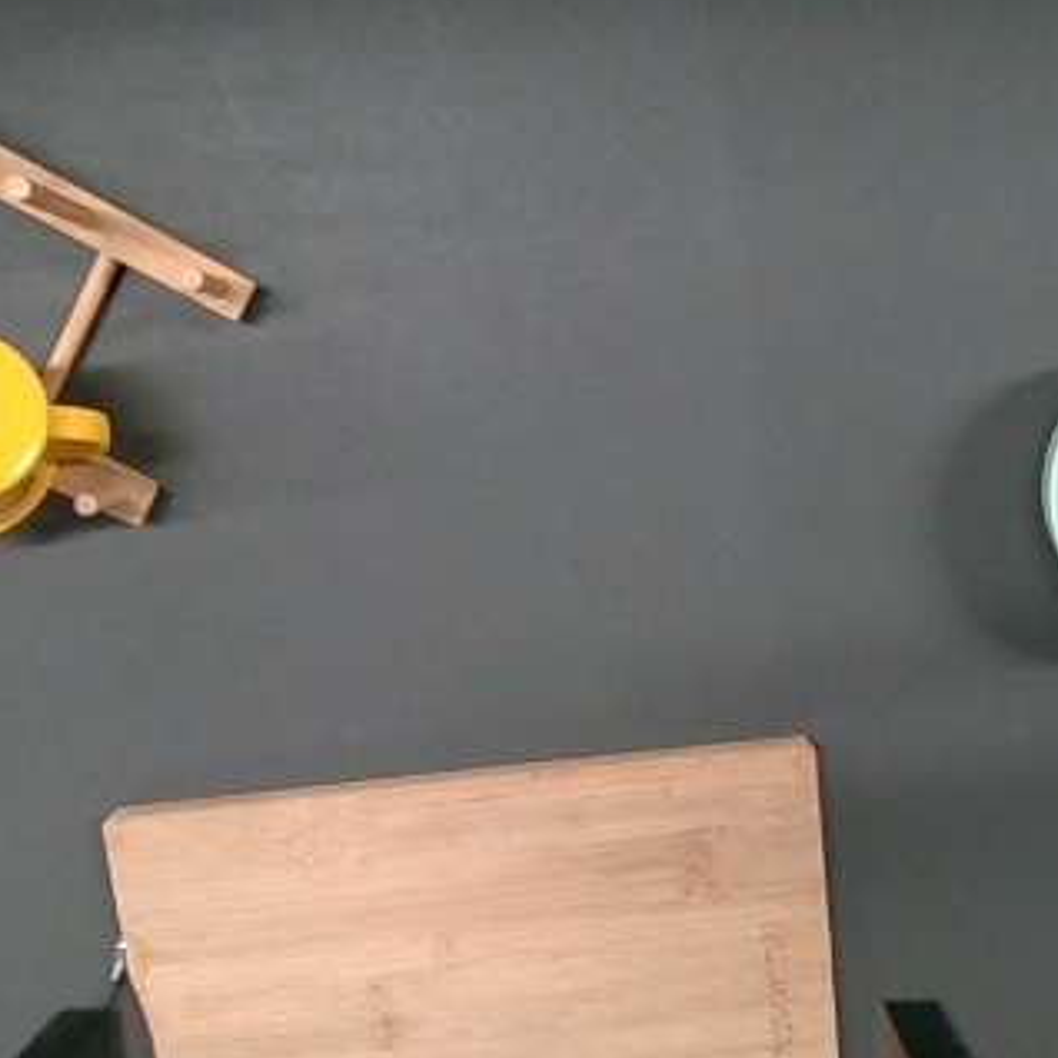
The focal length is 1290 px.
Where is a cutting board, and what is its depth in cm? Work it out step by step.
Location: (494, 1003)
Edges: (154, 1041), (829, 971)
Apparent size = √((829 − 154)² + (1041 − 971)²) = 679 px
Real size ≈ 32.5 cm
Distance from the camera = focal length × real size ÷ apparent size = 1290 × 32.5 ÷ 679 = 61.7 cm
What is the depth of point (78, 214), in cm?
51.7
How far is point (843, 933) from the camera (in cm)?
62.2
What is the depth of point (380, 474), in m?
0.583
